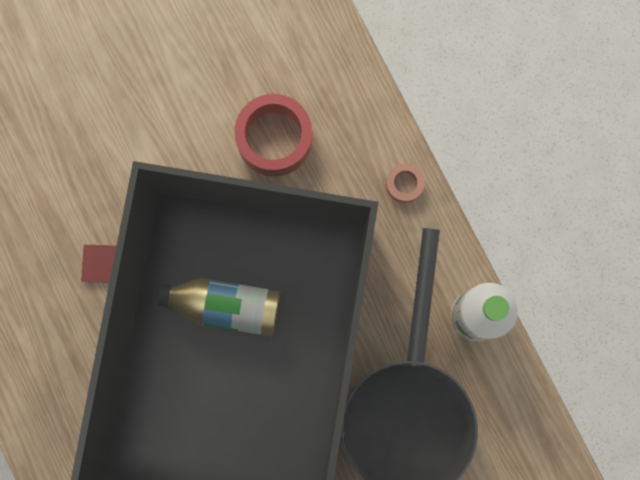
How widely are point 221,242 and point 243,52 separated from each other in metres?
0.268

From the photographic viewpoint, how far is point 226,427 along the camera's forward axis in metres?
1.383

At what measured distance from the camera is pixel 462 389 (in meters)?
1.299

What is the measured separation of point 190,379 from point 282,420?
0.134 m

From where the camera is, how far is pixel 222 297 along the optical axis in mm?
1346

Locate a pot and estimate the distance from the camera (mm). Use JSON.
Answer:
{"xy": [411, 405], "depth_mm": 1386}

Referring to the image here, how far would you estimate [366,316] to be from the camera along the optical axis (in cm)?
140.6

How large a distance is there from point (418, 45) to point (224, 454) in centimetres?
132.6

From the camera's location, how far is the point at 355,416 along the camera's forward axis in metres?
1.384

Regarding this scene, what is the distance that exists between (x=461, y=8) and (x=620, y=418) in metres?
1.000

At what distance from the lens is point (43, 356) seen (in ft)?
4.583

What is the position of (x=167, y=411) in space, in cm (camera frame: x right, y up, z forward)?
(-20.2, -22.7, 138.5)

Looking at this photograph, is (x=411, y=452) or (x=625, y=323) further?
(x=625, y=323)

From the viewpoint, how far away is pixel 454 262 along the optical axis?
4.644 feet

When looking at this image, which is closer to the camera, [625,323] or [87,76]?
[87,76]

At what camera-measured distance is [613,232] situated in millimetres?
2369

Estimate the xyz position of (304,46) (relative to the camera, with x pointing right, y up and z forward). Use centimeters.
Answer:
(-2.2, 26.9, 145.4)
